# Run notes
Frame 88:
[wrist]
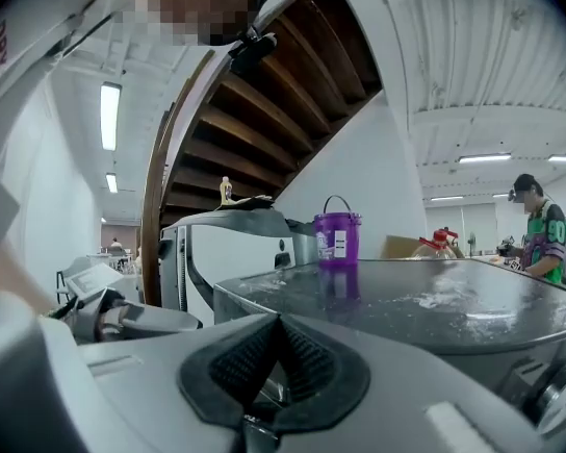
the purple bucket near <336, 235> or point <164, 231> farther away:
point <164, 231>
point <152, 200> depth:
46.6 inches
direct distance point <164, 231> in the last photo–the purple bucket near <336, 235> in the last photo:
32.0 inches
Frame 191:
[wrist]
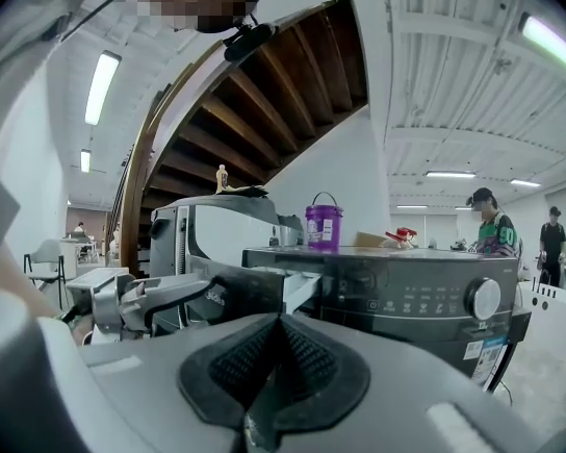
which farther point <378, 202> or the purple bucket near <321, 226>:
point <378, 202>
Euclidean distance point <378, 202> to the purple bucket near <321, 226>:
48.9 inches
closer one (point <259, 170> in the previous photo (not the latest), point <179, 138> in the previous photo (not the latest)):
point <179, 138> in the previous photo (not the latest)
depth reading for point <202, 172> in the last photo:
55.9 inches
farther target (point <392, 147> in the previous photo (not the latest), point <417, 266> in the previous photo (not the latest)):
point <392, 147> in the previous photo (not the latest)
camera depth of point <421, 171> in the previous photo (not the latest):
116.3 inches
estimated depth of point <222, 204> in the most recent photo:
24.3 inches
